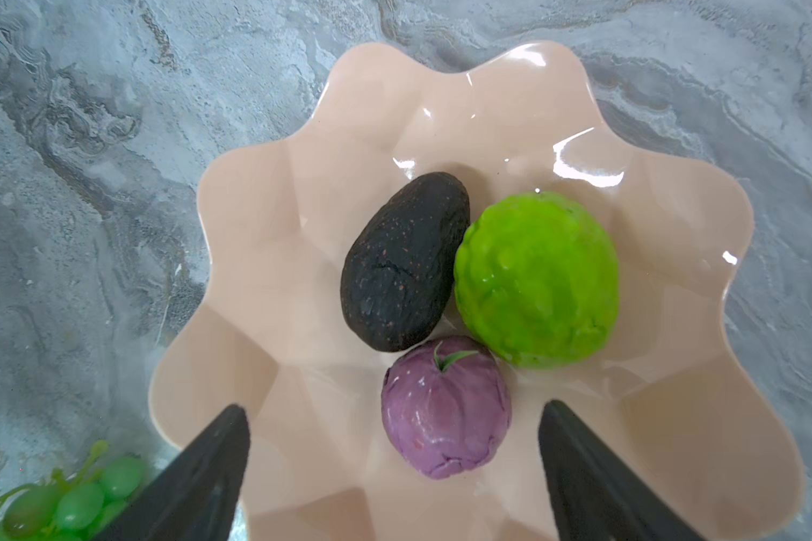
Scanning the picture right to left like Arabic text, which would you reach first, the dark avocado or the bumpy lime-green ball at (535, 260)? the bumpy lime-green ball
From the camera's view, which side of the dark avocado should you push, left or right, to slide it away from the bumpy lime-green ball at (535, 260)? right
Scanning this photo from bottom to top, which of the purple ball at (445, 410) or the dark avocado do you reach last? the dark avocado
